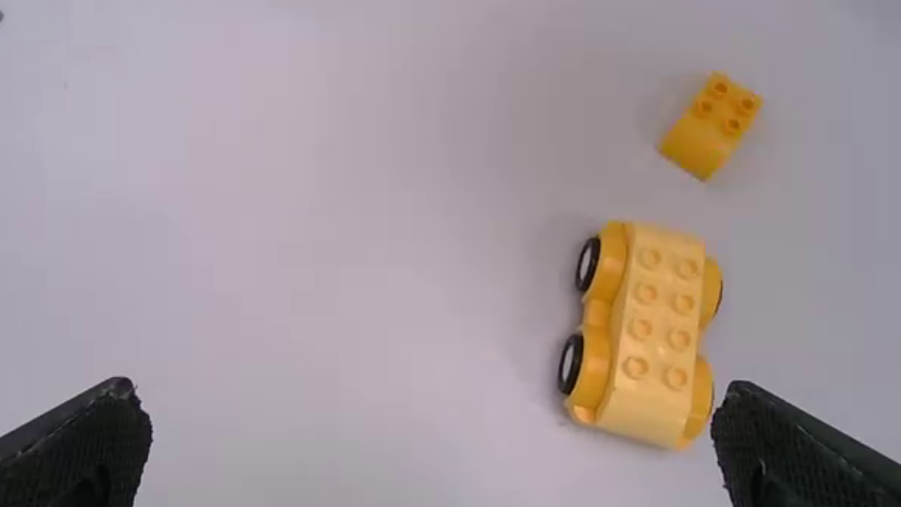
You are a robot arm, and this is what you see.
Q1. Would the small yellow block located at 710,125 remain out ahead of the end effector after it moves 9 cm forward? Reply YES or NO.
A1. YES

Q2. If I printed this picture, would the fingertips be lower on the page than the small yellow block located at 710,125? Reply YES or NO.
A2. YES

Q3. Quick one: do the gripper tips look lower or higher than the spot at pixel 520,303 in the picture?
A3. lower

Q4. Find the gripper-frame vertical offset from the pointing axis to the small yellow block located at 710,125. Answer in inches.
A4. 1.2 in down

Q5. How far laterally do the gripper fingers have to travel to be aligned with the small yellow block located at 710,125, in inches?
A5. 5.9 in right

